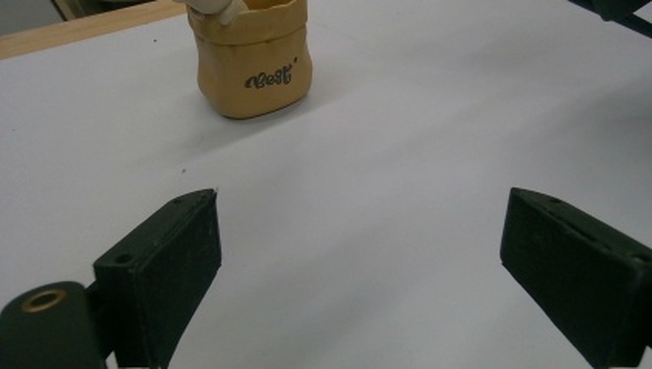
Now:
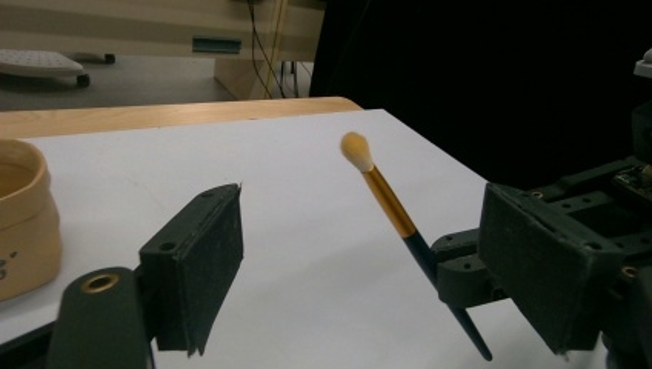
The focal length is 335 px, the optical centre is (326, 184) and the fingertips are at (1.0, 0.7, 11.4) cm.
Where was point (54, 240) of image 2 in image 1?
[308, 56]
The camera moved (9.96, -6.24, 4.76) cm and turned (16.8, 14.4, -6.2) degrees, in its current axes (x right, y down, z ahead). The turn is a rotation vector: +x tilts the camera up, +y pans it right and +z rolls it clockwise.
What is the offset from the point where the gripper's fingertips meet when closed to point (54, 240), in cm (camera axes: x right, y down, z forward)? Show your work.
In image 1: (308, 56)
Lens distortion: small
Corrected for the turn = (308, 56) rotated by (-16.8, -14.4, 6.2) degrees = (233, 152)
Disparity in x = 233 - 54 = 179 px
Pixels from centre = 233 - 326 = -93 px
Depth = (focal length * move right - pixels from centre * move ahead) / disparity = (335 * 9.96 - (-93) * 4.76) / 179 = (3336.6 - (-442.68)) / 179 = 3779.28 / 179 = 21.1 cm
Right of the camera: about -17.3 cm
Down from the camera: about 3.6 cm
Offset = (right, down, depth) - fingertips = (-17.3, 3.6, 21.1) - (1.0, 0.7, 11.4) = (-18.3, 2.9, 9.7) cm
Is that point where the fingertips would close? no
